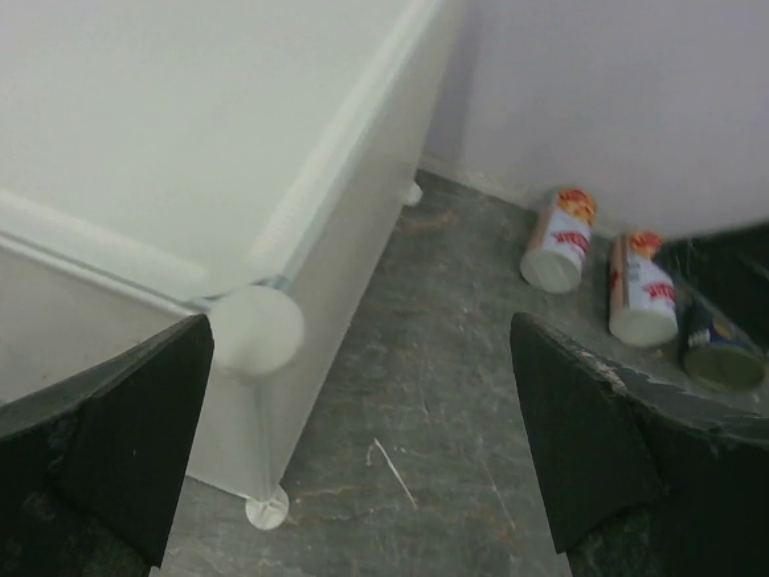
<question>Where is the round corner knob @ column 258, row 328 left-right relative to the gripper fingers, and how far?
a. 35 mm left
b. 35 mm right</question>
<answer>a.</answer>
